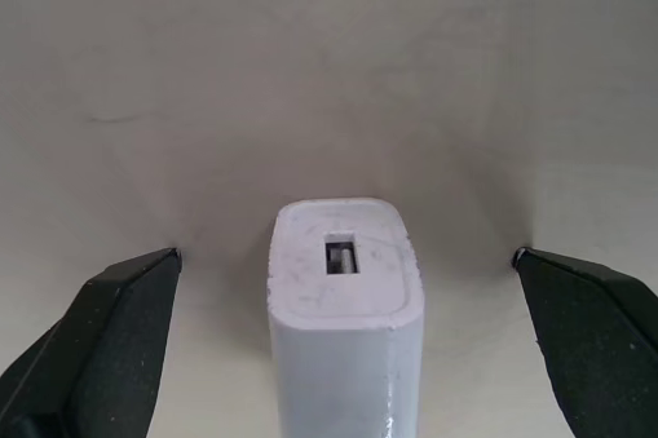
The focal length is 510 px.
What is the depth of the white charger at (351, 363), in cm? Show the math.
Actual size ≈ 2.3 cm
Edges: (274, 363), (420, 363)
Apparent size = 420 − 274 = 146 px
Depth = focal length × actual size ÷ apparent size = 510 × 2.3 ÷ 146 = 8.0 cm
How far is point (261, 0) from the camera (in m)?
0.08
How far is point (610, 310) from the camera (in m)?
0.07
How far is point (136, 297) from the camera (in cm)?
7.9
